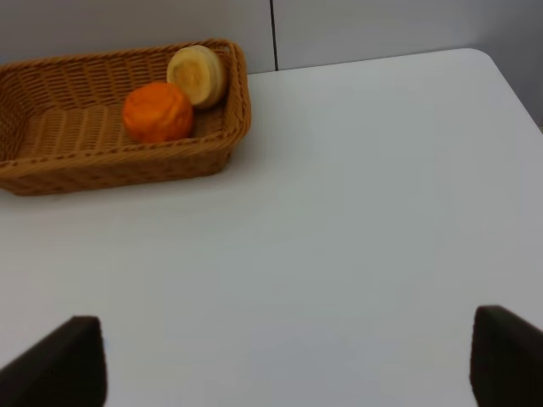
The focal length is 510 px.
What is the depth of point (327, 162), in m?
0.551
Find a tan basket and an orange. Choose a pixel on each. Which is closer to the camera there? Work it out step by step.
Tan basket: pixel (64, 142), depth: about 59.0 cm
Orange: pixel (157, 110), depth: about 52.9 cm
Comparison: 52.9 < 59.0
Closer: orange
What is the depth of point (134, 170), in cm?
51.4
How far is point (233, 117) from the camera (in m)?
0.543
